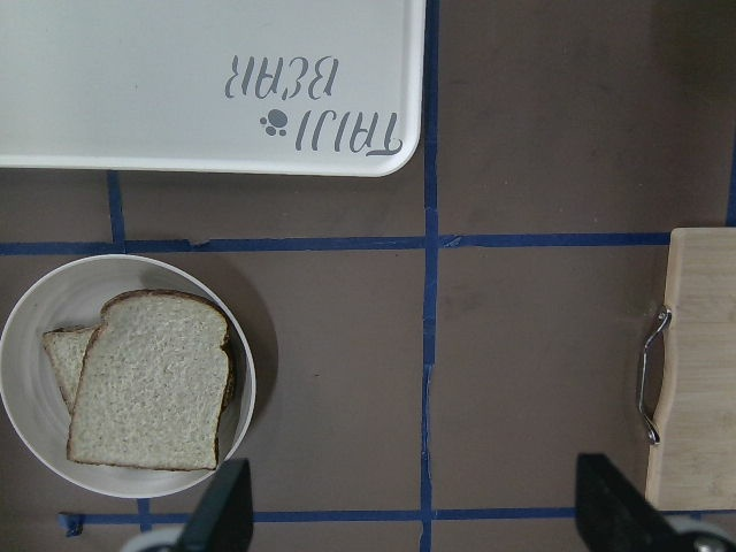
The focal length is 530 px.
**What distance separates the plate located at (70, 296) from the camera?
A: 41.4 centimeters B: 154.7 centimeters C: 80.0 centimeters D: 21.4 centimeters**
A

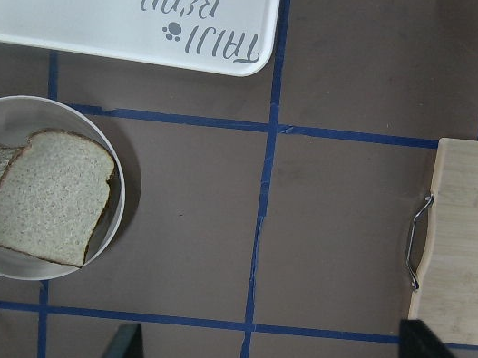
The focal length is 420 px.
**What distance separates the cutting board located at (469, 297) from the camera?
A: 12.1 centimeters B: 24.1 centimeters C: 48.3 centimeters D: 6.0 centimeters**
C

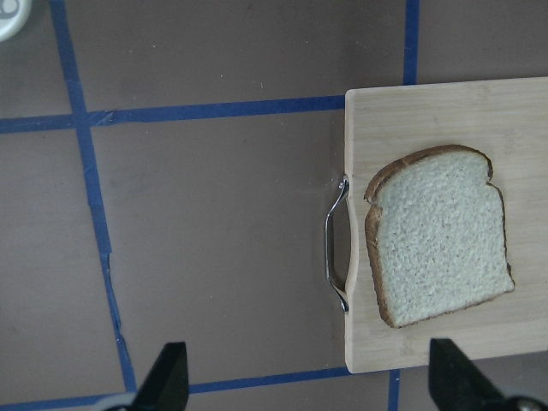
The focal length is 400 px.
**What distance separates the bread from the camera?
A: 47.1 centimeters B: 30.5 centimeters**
B

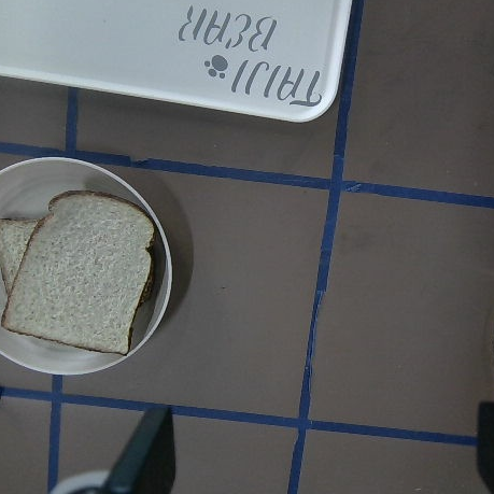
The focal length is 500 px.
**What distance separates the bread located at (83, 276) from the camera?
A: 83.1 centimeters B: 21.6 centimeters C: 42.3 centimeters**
C

